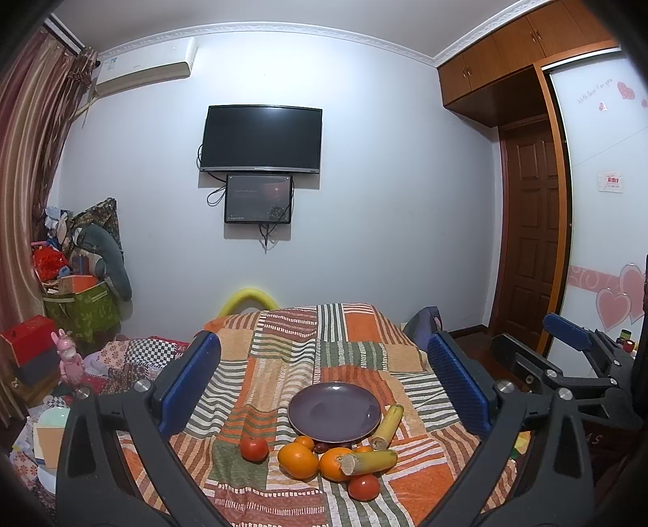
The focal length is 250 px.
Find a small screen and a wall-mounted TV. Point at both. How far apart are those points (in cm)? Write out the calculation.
Small screen: at (259, 198), depth ≈ 134.4 cm
Wall-mounted TV: at (263, 139), depth ≈ 129.6 cm
Difference in the image plane ≈ 35.0 cm
Depth difference = 134.4 - 129.6 = 4.8 cm
Distance = sqrt(difference in the image plane^2 + depth difference^2) = sqrt(35.0^2 + 4.8^2) = 35.3 cm
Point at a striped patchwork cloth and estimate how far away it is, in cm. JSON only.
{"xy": [282, 365], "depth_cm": 61.5}
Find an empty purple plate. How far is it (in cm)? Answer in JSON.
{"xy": [333, 413], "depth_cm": 44.5}
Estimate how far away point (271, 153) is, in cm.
132.2
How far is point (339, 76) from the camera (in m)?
1.395
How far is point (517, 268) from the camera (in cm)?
167.1
